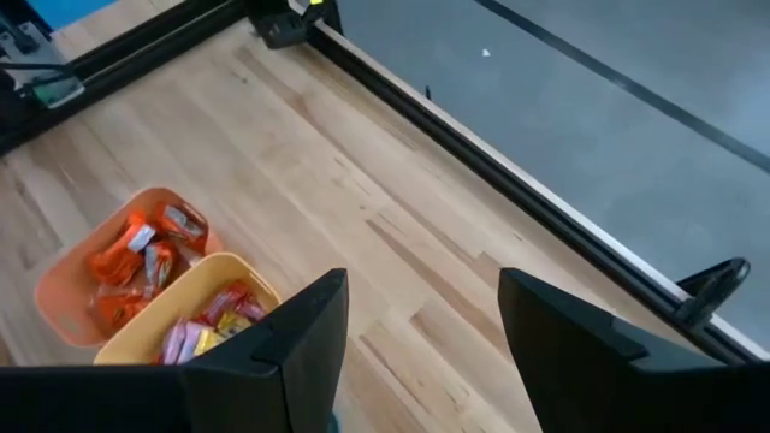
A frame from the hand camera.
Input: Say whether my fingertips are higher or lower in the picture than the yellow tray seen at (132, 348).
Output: In the picture, the fingertips appear higher than the yellow tray seen at (132, 348).
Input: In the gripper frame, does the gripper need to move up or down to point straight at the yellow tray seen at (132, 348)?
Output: In the gripper's own frame, the vertical direction toward the yellow tray seen at (132, 348) is down.
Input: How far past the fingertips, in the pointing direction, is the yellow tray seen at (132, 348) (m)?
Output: 0.196 m more.
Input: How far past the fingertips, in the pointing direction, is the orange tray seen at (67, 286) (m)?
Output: 0.241 m more.
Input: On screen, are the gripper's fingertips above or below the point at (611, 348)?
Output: The gripper's fingertips appear above the point at (611, 348) in the picture.
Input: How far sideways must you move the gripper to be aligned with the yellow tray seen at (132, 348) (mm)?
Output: Estimate: 250 mm to the left.
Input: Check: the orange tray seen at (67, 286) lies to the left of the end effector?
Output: Yes
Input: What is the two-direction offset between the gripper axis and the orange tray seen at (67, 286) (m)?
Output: The gripper should go 0.335 m to the left and 0.145 m down.
